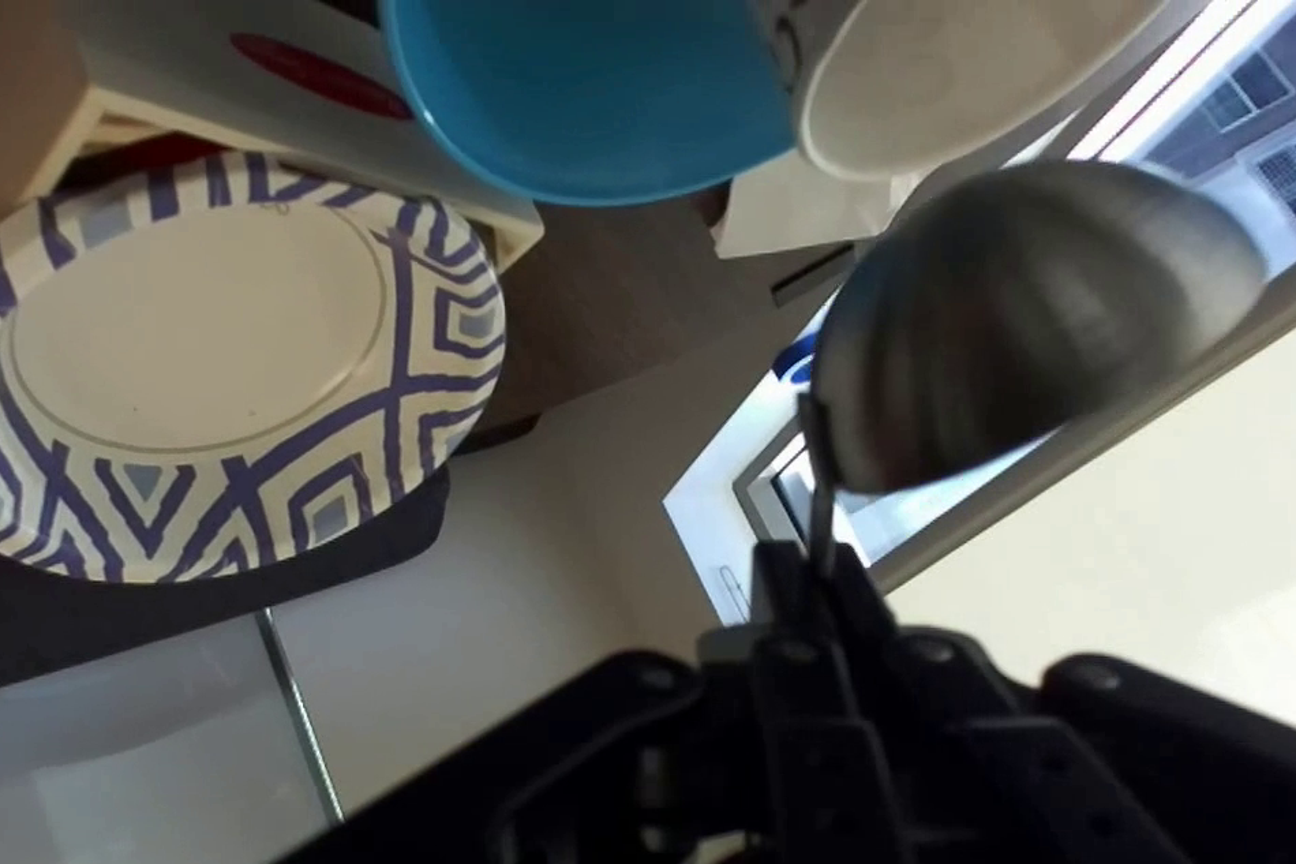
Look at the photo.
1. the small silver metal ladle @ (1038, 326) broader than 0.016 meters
yes
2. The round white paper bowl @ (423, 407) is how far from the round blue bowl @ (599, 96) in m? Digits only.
0.103
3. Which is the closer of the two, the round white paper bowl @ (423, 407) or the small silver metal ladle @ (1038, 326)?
small silver metal ladle
